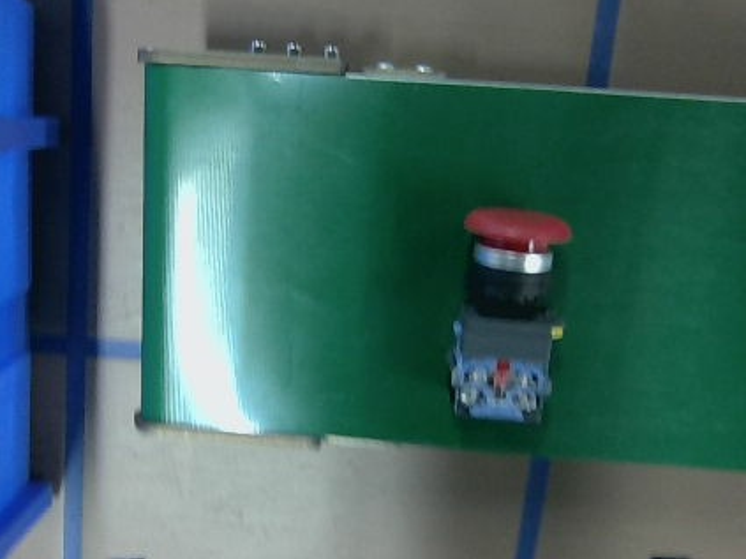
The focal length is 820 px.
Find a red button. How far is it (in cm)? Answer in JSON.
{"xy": [515, 230], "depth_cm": 30.5}
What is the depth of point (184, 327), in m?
0.337
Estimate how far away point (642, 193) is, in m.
0.317
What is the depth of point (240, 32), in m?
0.379
